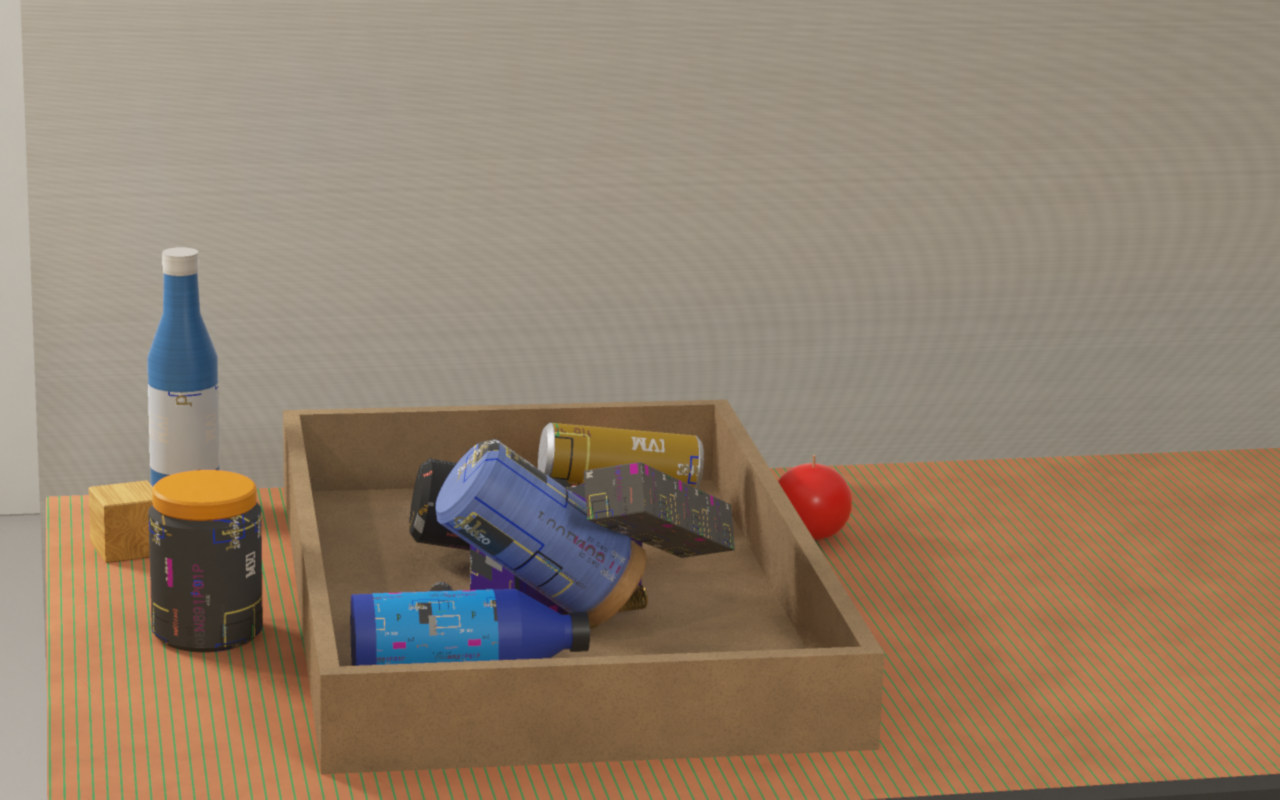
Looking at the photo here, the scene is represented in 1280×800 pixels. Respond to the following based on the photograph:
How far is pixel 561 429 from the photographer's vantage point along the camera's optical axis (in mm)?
2429

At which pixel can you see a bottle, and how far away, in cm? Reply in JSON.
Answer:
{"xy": [460, 627], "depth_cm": 213.9}

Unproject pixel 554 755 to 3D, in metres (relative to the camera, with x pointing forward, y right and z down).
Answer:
(2.045, -0.060, 0.251)

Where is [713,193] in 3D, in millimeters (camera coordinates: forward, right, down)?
(2961, 75, -211)

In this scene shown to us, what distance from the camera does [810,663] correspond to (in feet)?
6.74

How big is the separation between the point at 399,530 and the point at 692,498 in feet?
1.21

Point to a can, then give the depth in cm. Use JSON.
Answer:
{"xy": [615, 449], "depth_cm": 242.8}

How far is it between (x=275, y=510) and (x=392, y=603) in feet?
1.37

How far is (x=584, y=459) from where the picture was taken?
242.1 centimetres

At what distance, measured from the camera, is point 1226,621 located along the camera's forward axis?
7.681ft

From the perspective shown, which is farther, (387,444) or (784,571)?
(387,444)

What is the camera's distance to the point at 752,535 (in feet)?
8.05

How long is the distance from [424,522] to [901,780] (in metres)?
0.51

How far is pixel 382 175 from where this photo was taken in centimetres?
288.8

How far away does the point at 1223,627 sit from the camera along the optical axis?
2.33 metres

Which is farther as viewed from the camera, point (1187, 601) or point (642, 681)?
point (1187, 601)

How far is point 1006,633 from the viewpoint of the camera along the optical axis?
230.4cm

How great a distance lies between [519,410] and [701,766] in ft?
2.00

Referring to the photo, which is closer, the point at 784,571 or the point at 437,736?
the point at 437,736
